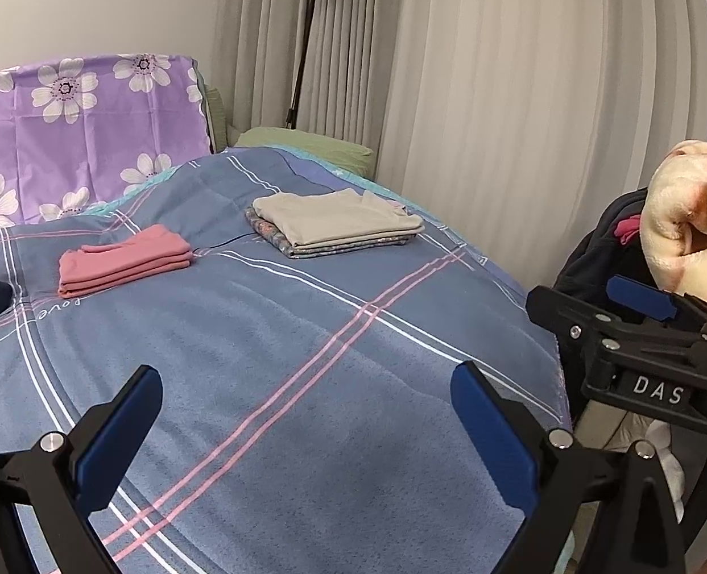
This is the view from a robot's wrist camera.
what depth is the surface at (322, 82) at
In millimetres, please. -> About 1124 millimetres.
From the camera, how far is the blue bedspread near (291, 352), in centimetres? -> About 32.1 centimetres.
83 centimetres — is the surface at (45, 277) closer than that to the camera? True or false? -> True.
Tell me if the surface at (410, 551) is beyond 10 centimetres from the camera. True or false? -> True.
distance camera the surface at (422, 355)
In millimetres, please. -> About 349 millimetres.
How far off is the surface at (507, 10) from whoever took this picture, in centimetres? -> About 74.1 centimetres.
